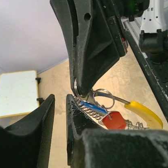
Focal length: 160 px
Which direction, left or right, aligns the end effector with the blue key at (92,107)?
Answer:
right
